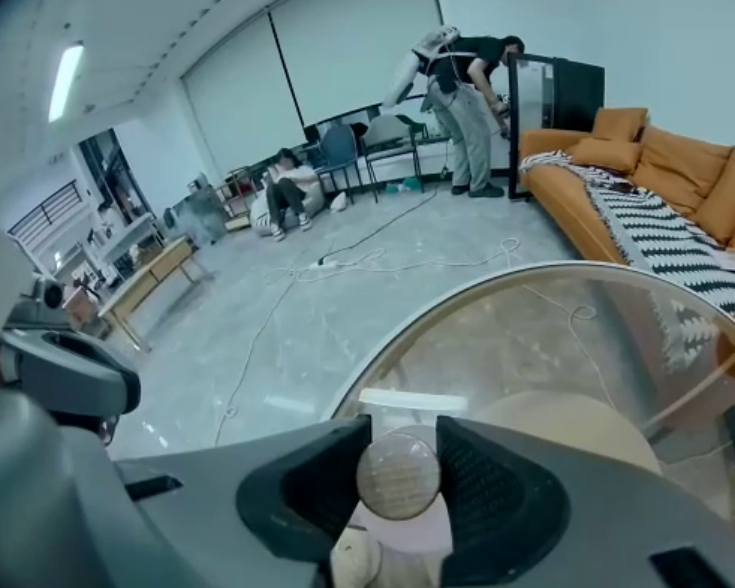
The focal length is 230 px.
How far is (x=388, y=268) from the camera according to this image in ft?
4.015

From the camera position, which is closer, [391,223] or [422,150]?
[391,223]

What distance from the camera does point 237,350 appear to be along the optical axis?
3.629 ft

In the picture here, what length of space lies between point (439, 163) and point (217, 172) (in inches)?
135.92

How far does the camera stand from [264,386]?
86.9 cm

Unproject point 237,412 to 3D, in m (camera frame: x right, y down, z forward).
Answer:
(-0.546, 0.468, 0.812)

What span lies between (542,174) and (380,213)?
1298 millimetres

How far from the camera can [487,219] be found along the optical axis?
1351 millimetres

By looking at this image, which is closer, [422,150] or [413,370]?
[413,370]

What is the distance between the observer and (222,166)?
317.8 cm

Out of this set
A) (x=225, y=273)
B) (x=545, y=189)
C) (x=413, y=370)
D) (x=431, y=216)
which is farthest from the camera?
(x=225, y=273)

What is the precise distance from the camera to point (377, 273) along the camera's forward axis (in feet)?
3.999

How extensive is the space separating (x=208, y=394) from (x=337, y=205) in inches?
79.71

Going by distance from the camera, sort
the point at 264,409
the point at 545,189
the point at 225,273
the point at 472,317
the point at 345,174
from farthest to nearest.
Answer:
1. the point at 345,174
2. the point at 225,273
3. the point at 545,189
4. the point at 264,409
5. the point at 472,317

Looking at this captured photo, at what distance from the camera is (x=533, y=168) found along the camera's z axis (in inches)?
40.56

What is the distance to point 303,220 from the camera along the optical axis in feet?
7.255

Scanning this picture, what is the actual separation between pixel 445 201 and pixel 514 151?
67.0cm

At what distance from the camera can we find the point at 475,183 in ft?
5.408

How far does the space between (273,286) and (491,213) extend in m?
1.584

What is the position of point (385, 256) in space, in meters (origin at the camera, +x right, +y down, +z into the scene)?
(0.103, -0.221, 1.325)

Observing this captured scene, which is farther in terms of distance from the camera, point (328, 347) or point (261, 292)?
point (261, 292)

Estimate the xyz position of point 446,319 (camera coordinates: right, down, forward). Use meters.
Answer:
(0.099, 0.032, 0.269)

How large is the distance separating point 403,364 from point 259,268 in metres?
1.860
